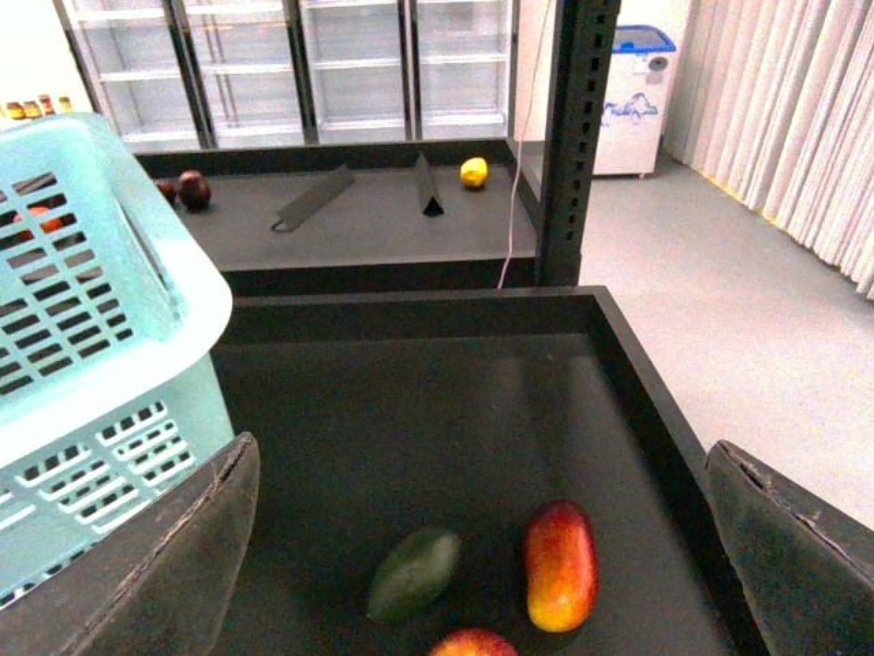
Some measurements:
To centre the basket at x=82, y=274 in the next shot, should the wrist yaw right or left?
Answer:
left
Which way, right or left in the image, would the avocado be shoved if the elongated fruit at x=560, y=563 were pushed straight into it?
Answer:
left
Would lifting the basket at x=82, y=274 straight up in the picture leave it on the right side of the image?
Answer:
no
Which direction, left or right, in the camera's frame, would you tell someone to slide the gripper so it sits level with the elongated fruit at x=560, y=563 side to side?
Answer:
right
